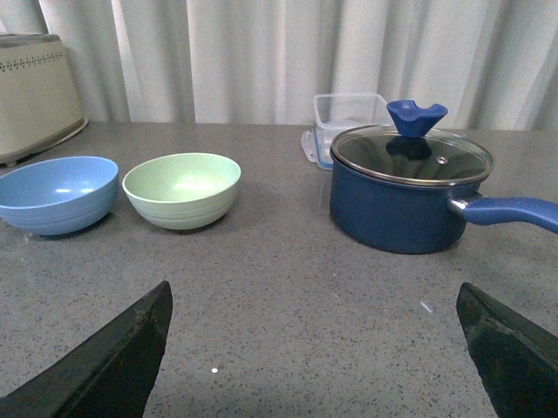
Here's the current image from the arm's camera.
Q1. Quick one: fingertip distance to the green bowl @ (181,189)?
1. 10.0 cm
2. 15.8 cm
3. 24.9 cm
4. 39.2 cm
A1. 4

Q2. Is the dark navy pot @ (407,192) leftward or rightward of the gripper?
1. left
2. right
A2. 2

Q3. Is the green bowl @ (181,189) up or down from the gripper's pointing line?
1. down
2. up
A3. 1

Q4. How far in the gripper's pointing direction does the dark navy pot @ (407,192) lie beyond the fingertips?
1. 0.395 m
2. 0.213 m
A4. 2

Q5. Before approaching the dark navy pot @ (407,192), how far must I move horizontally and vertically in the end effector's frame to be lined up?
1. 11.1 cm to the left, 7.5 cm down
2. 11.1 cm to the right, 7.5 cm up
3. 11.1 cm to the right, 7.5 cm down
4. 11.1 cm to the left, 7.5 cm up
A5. 3

